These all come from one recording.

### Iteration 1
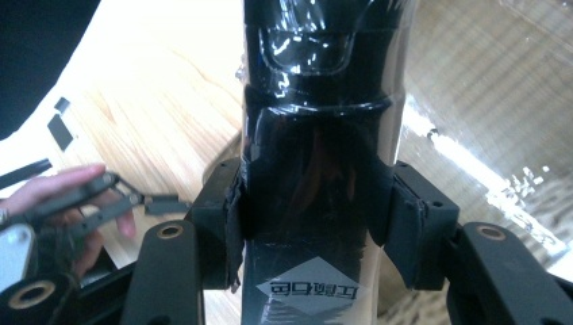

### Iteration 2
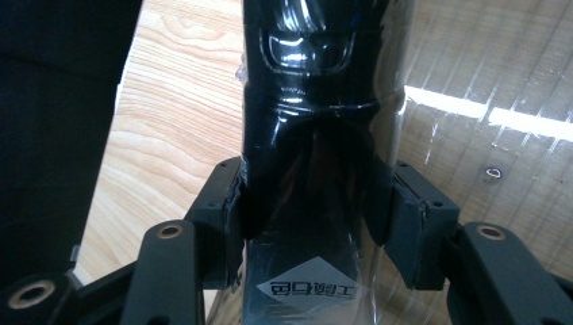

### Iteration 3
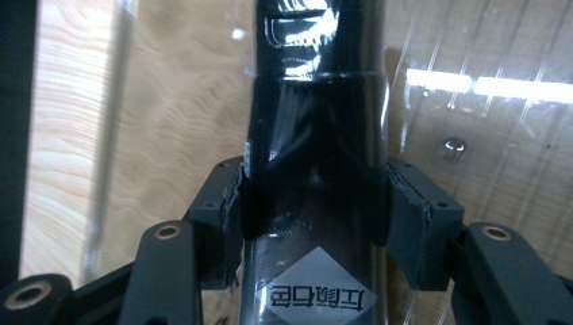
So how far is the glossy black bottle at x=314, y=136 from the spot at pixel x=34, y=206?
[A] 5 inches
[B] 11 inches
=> B
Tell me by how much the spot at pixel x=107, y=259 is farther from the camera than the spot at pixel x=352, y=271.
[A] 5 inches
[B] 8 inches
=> A
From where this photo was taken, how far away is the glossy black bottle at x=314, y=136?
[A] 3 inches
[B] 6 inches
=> A
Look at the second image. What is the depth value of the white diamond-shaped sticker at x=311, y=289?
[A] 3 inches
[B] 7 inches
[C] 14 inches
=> A
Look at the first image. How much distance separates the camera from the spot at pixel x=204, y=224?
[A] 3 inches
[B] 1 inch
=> A
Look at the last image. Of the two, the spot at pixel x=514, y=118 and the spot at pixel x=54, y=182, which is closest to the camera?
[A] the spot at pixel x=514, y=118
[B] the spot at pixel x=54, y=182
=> A
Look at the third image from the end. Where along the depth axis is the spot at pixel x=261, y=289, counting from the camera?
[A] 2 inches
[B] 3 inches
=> B
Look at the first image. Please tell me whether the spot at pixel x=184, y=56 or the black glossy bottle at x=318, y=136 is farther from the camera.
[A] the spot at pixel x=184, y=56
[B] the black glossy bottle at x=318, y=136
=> A
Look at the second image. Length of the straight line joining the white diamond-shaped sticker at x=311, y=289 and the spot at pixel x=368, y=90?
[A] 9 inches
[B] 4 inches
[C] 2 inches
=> C
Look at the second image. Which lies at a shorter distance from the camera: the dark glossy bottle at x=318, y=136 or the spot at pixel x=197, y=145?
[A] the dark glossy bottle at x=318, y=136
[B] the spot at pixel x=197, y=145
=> A
